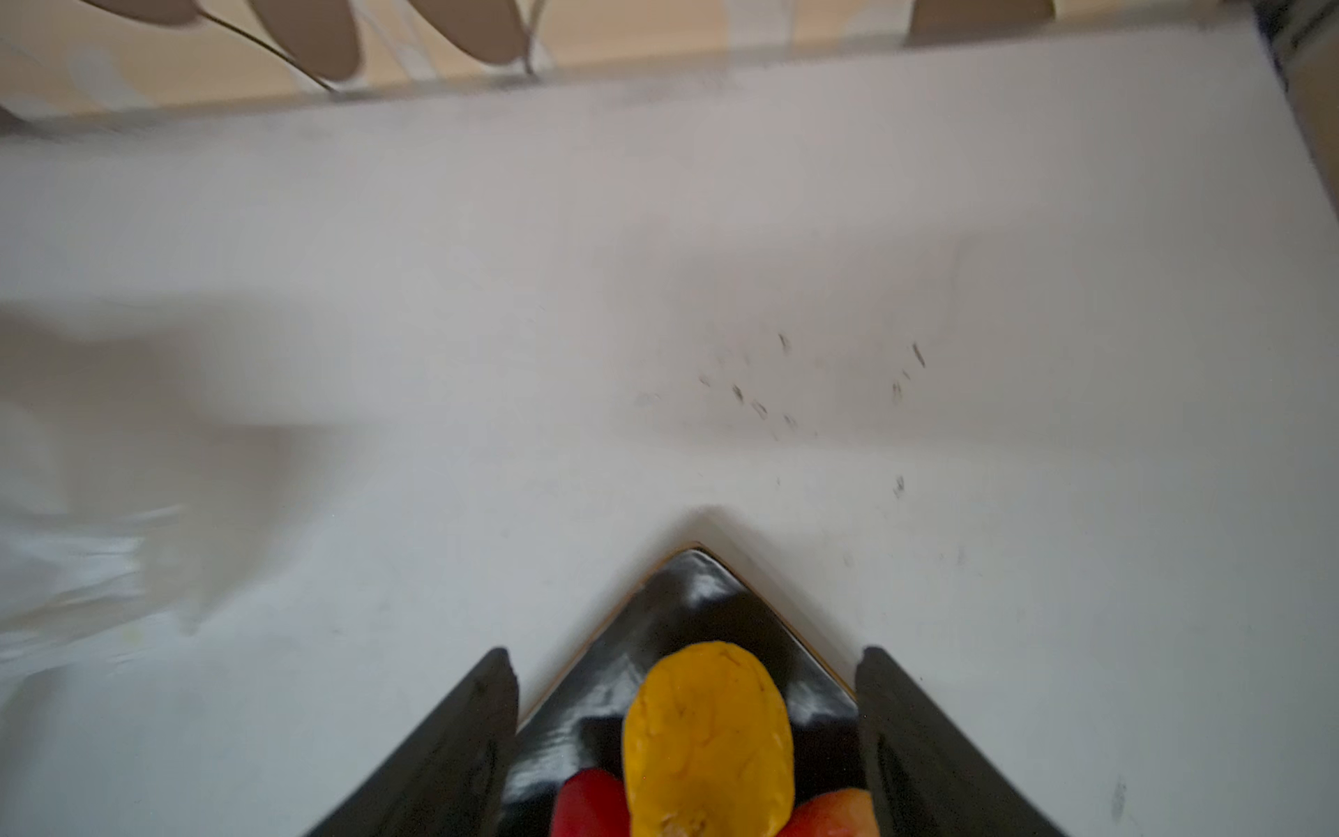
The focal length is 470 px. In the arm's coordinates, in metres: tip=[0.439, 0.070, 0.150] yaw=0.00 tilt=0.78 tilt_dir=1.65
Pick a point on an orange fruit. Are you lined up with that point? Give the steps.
Orange fruit: pixel (706, 732)
Spot straight below the gripper: (698, 616)
Gap right in the image: about 0.004 m
Gap up in the image: about -0.029 m
Image right, in the arm's axes = (cos(yaw), sin(yaw)) = (cos(0.00), sin(0.00)) = (1.000, 0.000)
Image up, in the arm's axes = (-sin(yaw), cos(yaw)) = (0.000, 1.000)
Move = gap right * image right + gap up * image up = 0.004 * (1.000, 0.000) + (-0.029) * (0.000, 1.000) = (0.004, -0.029) m
New position = tip + move = (0.439, 0.070) + (0.004, -0.029) = (0.443, 0.041) m
Length of the move = sqrt(0.004^2 + (-0.029)^2) = 0.029 m
Lined up (within 0.02 m)? 0.029 >= 0.02, so no
